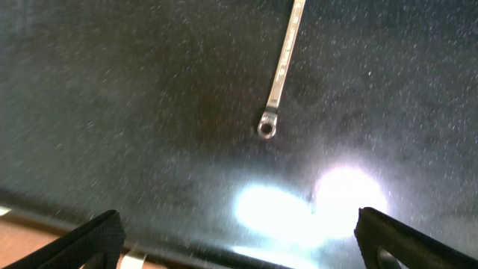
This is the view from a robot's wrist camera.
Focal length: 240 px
(1) What is the two-direction offset between the gripper axis and the wrench located at column 282, row 71? (Unit: m)
Solution: Move the gripper 0.04 metres to the right and 0.02 metres up.
(2) Project the fingertip-to-wrench located at column 282, row 71 vector onto the approach axis: how long is it? (Unit: m)
Solution: The wrench located at column 282, row 71: 0.19 metres.
